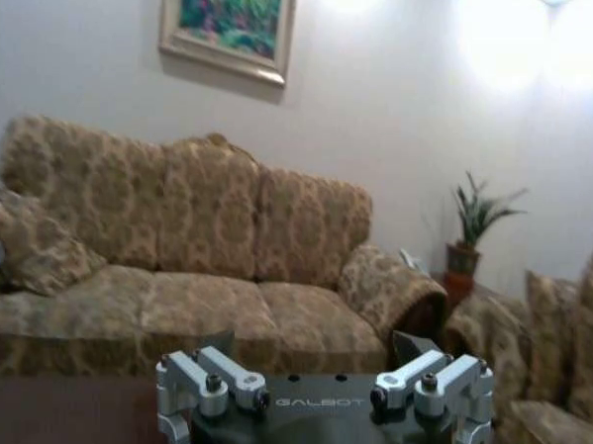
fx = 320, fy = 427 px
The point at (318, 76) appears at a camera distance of 2.28m.
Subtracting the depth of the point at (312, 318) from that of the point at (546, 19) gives 1.26m.
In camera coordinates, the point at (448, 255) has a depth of 2.59m.
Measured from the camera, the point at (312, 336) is 1.42m away.
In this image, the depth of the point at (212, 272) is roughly 1.83m.
